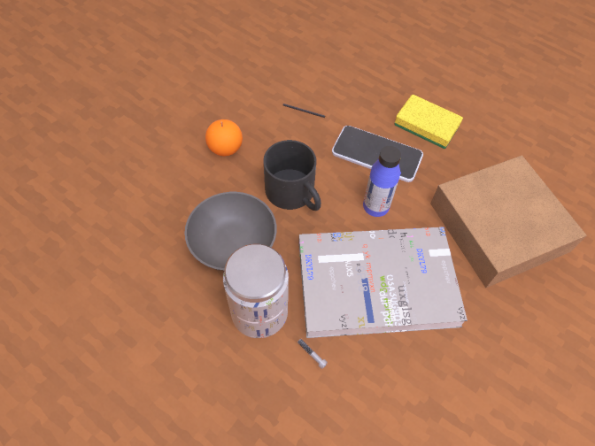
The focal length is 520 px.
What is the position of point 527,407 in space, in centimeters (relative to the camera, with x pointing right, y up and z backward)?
(30.5, -24.5, -67.5)

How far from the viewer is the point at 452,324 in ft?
2.364

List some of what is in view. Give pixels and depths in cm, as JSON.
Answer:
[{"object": "sponge", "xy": [428, 121], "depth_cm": 90.1}, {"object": "phone", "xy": [369, 148], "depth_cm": 88.8}, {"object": "box", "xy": [506, 219], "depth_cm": 76.3}, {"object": "bolt", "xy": [312, 354], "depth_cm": 69.7}]

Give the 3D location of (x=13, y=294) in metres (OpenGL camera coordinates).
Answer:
(-0.403, -0.101, -0.745)

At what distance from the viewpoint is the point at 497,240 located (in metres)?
0.745

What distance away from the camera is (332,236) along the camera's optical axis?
77.4 cm

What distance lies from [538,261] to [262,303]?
431 mm

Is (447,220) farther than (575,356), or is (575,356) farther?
(447,220)

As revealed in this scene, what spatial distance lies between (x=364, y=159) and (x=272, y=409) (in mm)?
431

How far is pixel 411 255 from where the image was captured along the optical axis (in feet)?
2.494

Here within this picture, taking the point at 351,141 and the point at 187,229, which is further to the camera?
the point at 351,141

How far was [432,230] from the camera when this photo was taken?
2.570 ft

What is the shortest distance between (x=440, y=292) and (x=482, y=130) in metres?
0.356

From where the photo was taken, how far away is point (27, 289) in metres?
0.749

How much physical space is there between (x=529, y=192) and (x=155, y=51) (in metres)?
0.731

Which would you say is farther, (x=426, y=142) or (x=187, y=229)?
(x=426, y=142)

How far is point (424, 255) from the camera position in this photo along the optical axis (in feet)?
2.496

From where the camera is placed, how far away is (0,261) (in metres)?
0.771
